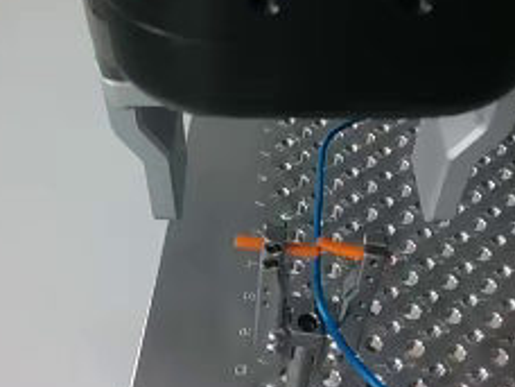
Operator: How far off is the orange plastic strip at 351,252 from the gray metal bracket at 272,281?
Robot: About 0.9 inches.
